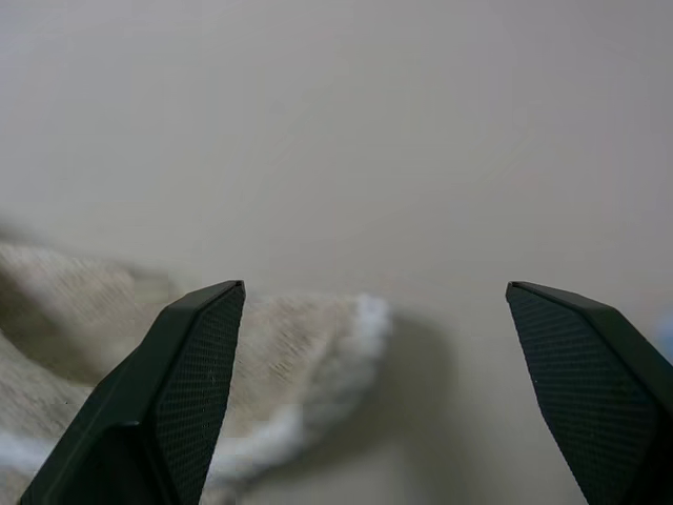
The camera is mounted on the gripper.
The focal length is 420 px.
Operator: Is the spot at (451, 377) located more distant from the camera compared to the spot at (583, 429)? True or false?
Robot: True.
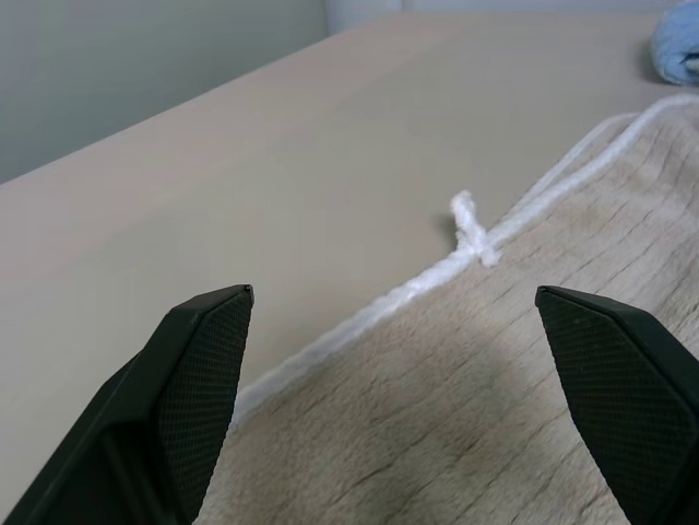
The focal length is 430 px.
Operator: Is the spot at (287, 469) located more distant from the camera compared to the spot at (341, 349)? True or false?
Robot: False.
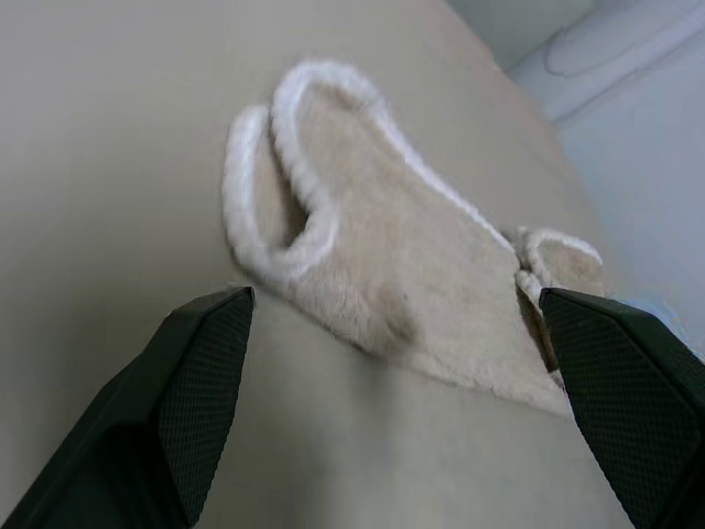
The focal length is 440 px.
Operator: Is the spot at (595, 138) located more distant from the camera compared to the spot at (41, 405)? True or false?
Robot: True.
